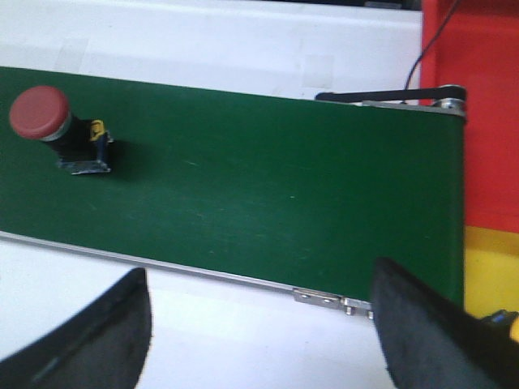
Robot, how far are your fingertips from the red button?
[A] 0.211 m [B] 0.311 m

A

